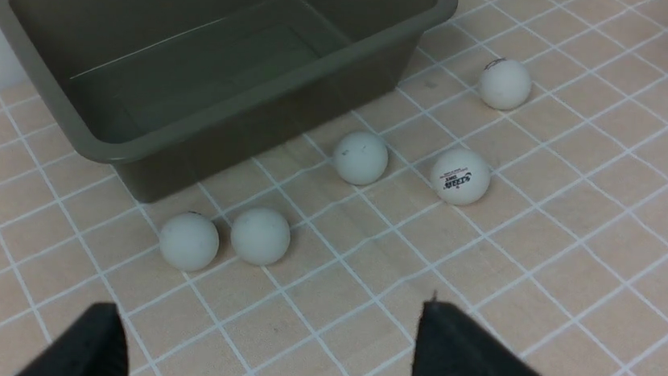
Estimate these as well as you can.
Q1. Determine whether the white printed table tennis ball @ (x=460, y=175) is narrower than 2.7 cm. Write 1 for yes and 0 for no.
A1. 0

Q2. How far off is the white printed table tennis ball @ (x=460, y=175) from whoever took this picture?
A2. 19.6 in or so.

